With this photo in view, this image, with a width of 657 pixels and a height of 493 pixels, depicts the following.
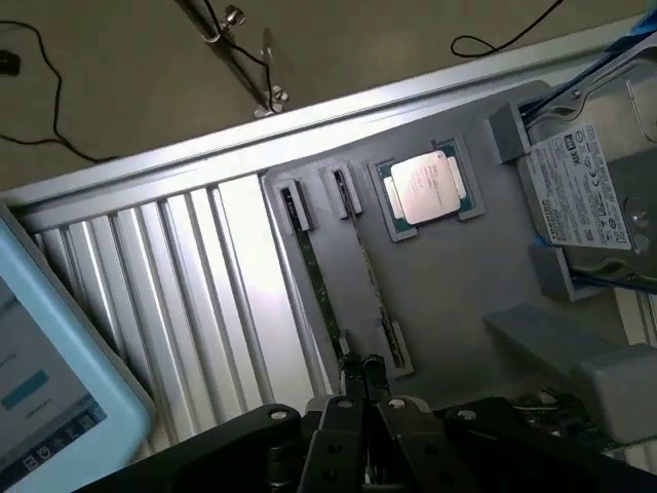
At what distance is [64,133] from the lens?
1192 millimetres

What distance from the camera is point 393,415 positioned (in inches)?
3.99

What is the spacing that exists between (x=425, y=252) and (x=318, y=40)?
1056 mm

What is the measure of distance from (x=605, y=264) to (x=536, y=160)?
0.237 feet

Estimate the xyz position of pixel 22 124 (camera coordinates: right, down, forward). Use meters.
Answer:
(-0.917, -0.379, 1.198)

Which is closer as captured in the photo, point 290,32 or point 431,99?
point 431,99

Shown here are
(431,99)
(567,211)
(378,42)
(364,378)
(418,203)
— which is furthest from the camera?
(378,42)

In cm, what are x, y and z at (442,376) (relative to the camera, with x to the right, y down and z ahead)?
(8.0, 8.7, 28.0)

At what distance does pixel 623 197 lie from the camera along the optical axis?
6.82 inches

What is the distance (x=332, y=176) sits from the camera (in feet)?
0.848

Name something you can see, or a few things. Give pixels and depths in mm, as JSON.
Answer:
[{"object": "silver processor", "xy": [427, 190], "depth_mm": 264}, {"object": "light-blue tablet", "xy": [51, 380], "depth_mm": 270}]

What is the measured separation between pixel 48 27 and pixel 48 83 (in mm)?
166

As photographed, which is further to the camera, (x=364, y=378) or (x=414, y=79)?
(x=414, y=79)

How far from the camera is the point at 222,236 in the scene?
0.302m

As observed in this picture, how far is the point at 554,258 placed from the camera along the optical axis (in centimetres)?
24.2

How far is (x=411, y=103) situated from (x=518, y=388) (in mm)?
215

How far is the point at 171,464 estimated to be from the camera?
7.8 centimetres

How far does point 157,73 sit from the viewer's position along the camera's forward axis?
1169 mm
